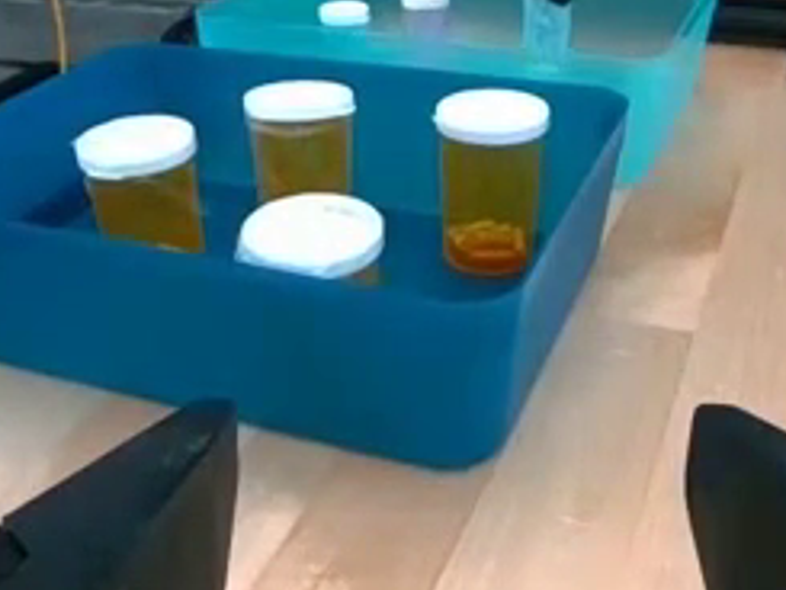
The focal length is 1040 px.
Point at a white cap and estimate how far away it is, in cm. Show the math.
Location: (142, 142)
Edge pixels: (75, 147), (194, 147)
Apparent size = 194 - 75 = 119 px
Physical size ≈ 4.5 cm
Depth = focal length * physical size / apparent size = 1040 * 4.5 / 119 = 39.3 cm
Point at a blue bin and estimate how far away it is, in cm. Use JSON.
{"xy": [383, 367], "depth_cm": 31.0}
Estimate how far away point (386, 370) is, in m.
0.310
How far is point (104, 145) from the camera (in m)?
0.392
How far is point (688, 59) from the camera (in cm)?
54.9
